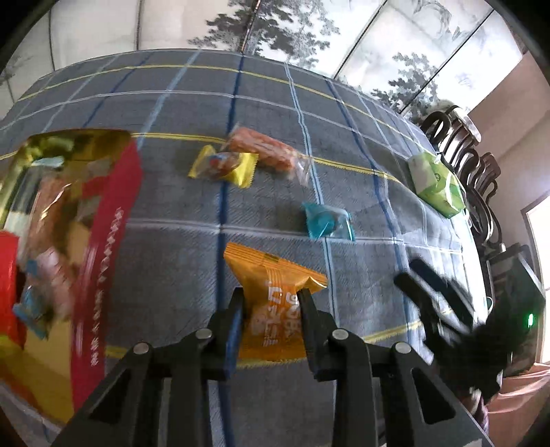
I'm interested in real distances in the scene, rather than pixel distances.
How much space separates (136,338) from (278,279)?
0.395 feet

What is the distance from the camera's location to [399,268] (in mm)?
231

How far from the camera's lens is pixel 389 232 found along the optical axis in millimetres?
247

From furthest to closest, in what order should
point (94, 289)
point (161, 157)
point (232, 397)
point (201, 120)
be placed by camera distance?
point (201, 120)
point (161, 157)
point (232, 397)
point (94, 289)

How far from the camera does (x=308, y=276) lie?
11.6 centimetres

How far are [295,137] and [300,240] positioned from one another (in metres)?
0.150

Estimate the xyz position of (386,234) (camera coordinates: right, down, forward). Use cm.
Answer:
(14.9, -0.4, 24.4)

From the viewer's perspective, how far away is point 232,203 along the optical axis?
193mm

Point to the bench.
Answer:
(486, 213)

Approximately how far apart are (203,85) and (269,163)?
0.199 m

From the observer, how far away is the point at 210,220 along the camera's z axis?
0.179 m

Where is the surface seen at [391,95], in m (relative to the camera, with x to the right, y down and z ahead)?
(0.693, -0.819, 0.864)

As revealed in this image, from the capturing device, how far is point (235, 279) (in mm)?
166

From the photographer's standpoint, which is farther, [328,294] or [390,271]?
[390,271]

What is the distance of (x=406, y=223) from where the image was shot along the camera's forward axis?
0.268m

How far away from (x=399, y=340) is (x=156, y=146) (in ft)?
1.151

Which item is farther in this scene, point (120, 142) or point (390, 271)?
point (390, 271)

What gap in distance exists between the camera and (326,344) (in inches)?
2.78
